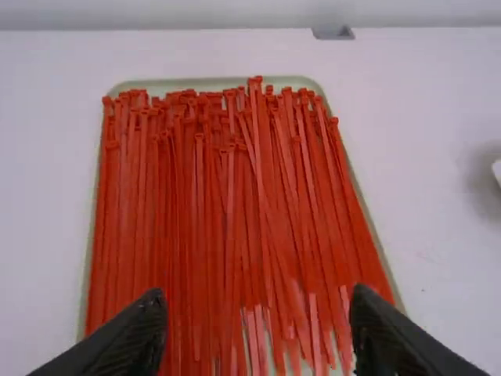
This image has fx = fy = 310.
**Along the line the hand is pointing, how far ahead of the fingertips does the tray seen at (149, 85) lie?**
roughly 12.6 inches

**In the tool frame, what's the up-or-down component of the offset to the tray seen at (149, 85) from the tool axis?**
1.0 inches up

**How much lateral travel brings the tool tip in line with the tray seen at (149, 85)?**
5.2 inches left

